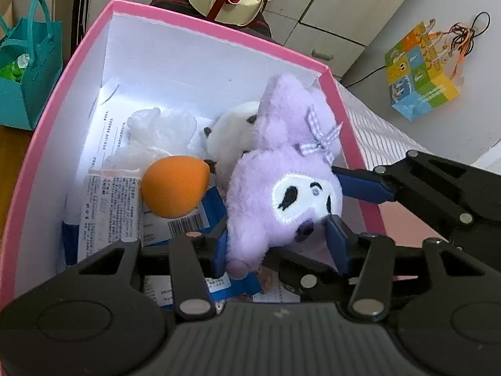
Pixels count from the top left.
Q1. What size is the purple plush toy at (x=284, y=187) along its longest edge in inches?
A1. 4

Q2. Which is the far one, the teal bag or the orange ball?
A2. teal bag

